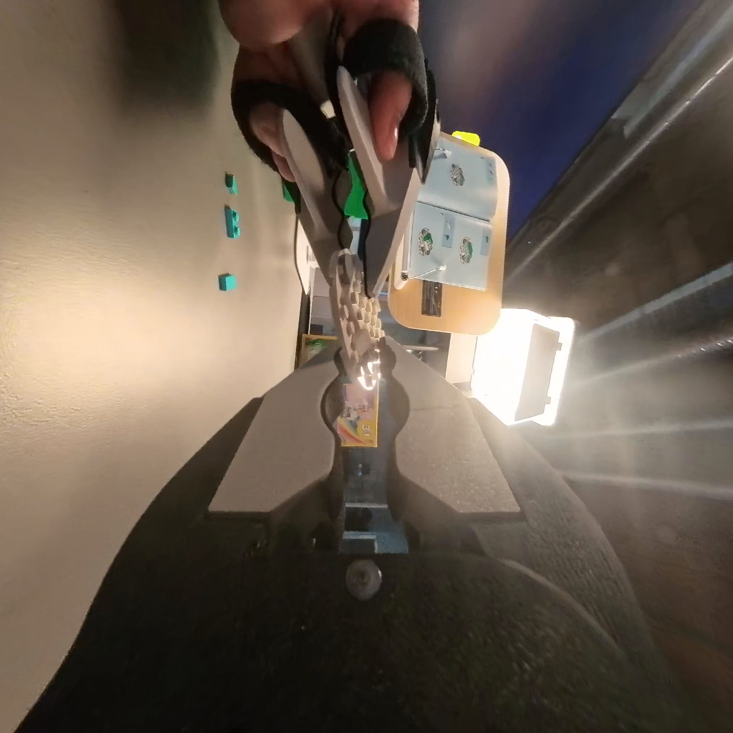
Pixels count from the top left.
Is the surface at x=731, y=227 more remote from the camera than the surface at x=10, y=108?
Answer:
yes
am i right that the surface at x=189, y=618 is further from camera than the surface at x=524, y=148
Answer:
no
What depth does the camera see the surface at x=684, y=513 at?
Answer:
6.8 ft
